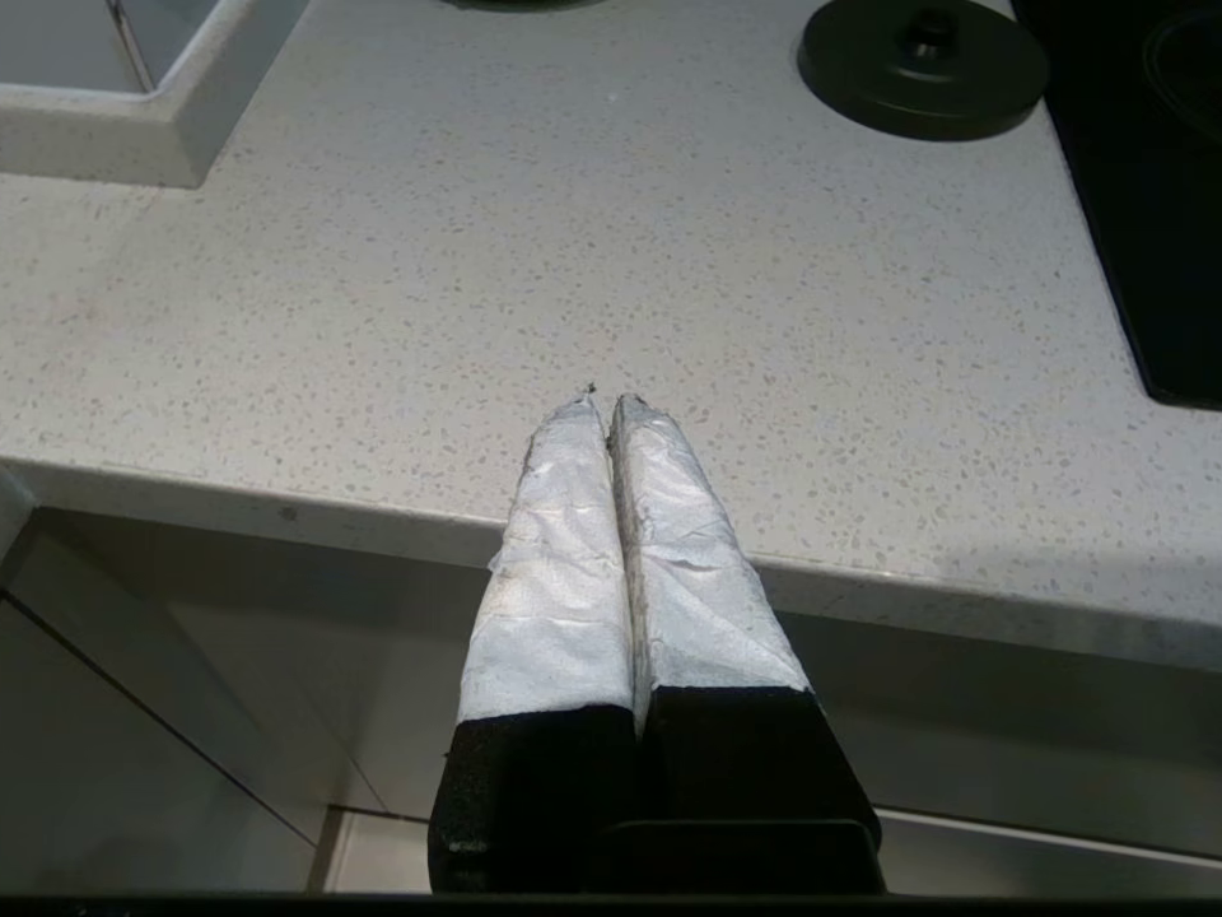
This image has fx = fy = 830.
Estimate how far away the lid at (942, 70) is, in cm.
47.5
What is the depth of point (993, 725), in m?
0.468
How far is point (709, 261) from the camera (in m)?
0.408
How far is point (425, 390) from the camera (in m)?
0.364
